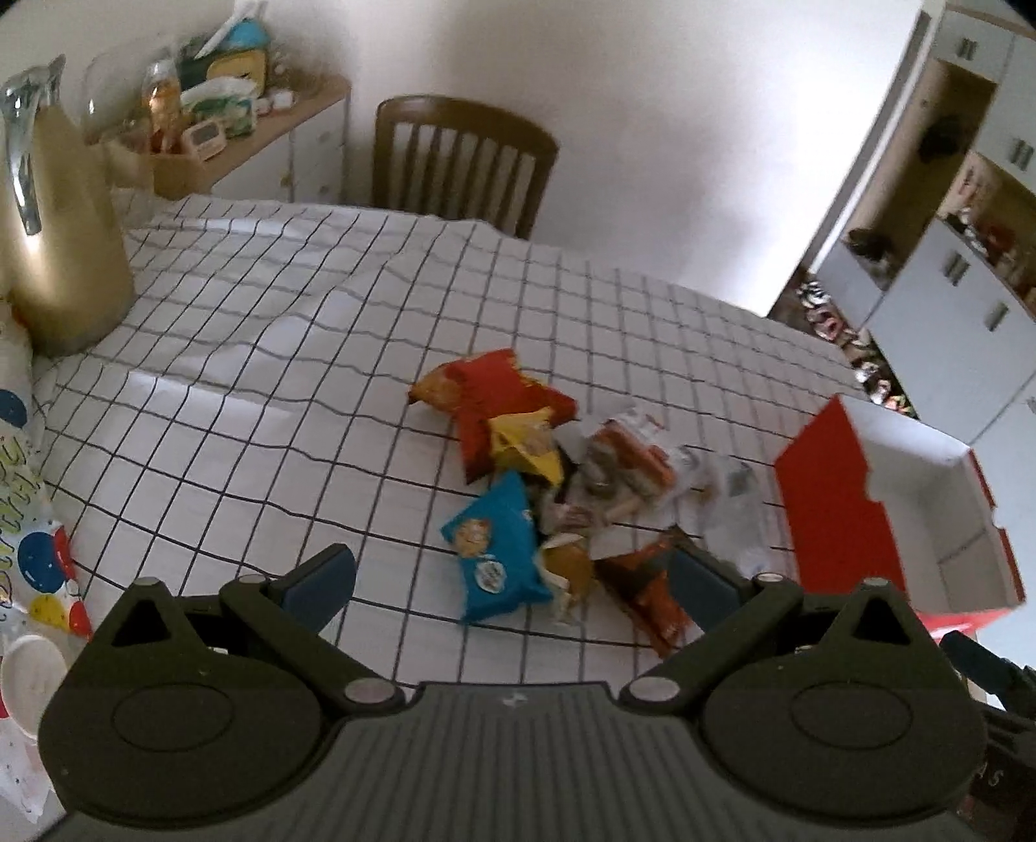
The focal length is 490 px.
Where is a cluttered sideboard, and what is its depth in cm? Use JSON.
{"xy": [213, 111], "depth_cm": 55.1}
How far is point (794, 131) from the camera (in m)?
0.859
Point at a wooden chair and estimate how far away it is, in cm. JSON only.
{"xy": [459, 162], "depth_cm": 101.3}
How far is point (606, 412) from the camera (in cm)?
41.3
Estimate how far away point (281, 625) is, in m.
0.075
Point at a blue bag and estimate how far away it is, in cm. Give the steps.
Location: (496, 551)
Opposite edges: (456, 555), (537, 535)
Size in pixels = √((537 − 456)² + (555 − 535)²) = 83 px
Physical size ≈ 4.9 cm
Depth = focal length × physical size / size in pixels = 490 × 4.9 / 83 = 28.9 cm
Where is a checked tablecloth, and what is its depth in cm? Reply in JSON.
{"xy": [258, 402], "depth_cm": 34.0}
